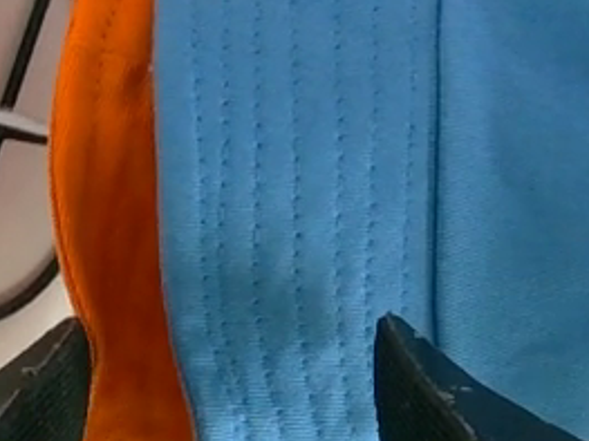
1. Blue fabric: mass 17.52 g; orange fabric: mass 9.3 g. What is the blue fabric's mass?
The blue fabric's mass is 17.52 g.
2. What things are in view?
Blue fabric, orange fabric, two dark gripper fingers, and some thin black and pale parts against a light background at the left.
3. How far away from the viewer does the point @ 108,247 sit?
around 14.9cm
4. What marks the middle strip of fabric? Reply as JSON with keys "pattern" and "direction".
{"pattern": "parallel rows of stitching", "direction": "lengthwise, up and down the image"}
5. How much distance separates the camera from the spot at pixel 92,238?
around 14.8cm
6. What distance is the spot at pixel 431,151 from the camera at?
around 15.9cm
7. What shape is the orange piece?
A long, slightly curved strip
